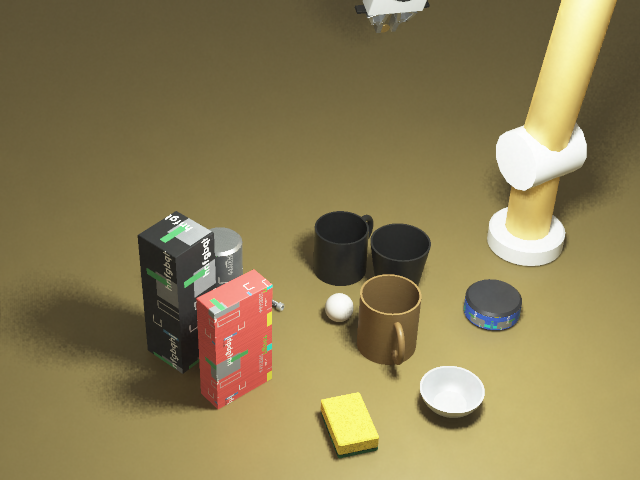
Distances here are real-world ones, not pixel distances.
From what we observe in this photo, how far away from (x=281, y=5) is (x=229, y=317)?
1.180m

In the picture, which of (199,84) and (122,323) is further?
(199,84)

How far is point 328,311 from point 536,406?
33.1cm

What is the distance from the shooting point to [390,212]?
1942mm

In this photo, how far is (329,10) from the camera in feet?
8.186

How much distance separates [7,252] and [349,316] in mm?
560

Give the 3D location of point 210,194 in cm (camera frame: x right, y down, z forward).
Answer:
(-18.6, -7.7, 196.7)

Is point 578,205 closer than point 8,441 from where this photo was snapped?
No

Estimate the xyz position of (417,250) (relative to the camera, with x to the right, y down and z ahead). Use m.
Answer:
(0.150, 0.016, 1.775)

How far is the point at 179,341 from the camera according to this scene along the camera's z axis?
1.596 metres

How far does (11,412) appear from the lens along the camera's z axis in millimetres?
1569

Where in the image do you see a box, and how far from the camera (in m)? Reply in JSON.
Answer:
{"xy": [235, 338], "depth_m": 1.528}

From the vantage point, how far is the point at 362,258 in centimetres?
177.8

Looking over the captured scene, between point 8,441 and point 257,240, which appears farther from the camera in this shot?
point 257,240

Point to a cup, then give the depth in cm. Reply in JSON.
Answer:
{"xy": [400, 248], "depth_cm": 179.0}

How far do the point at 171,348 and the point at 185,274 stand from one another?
0.140 m

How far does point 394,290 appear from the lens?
1.682 metres

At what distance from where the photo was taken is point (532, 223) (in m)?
1.817

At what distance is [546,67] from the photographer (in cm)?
164.6
